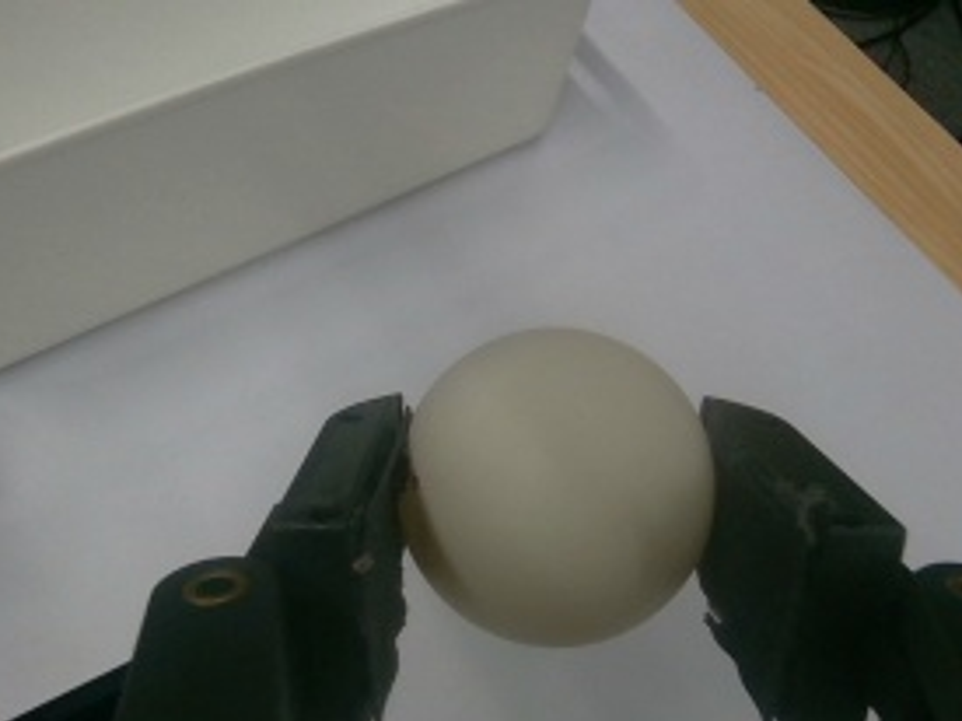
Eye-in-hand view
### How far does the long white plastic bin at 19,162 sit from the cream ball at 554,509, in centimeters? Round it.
18

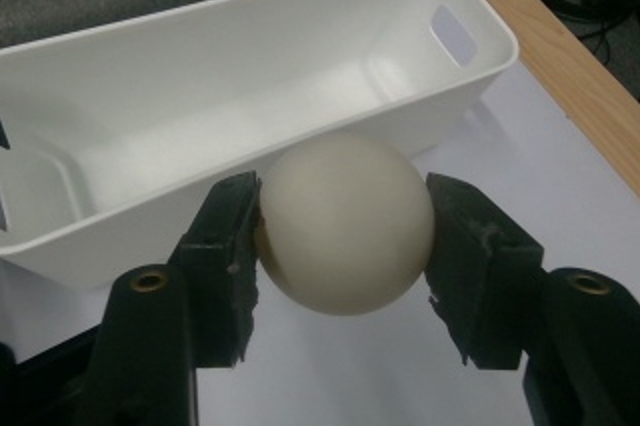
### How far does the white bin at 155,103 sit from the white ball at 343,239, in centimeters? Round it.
22

